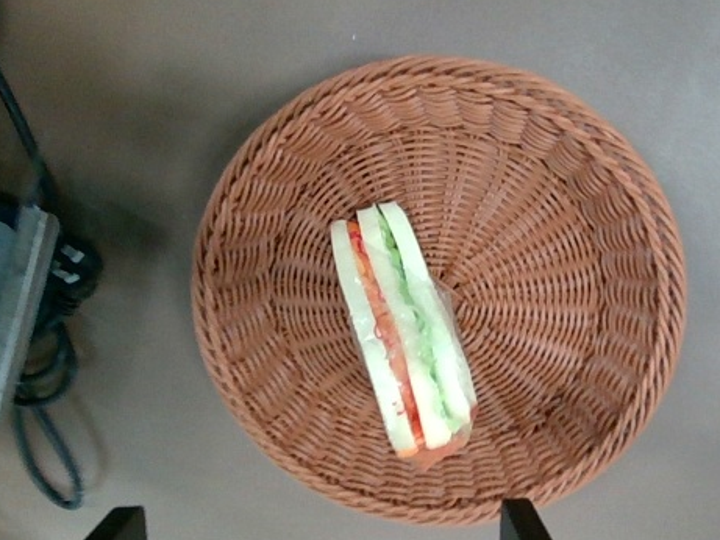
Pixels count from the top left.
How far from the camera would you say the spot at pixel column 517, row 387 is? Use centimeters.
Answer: 40.4 centimeters
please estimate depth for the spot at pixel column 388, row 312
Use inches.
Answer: 13.2 inches
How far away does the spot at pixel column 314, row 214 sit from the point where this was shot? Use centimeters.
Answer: 39.5 centimeters
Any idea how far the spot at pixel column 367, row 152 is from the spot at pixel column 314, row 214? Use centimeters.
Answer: 5.3 centimeters
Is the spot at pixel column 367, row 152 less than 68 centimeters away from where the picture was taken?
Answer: Yes
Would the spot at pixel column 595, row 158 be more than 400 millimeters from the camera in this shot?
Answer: No
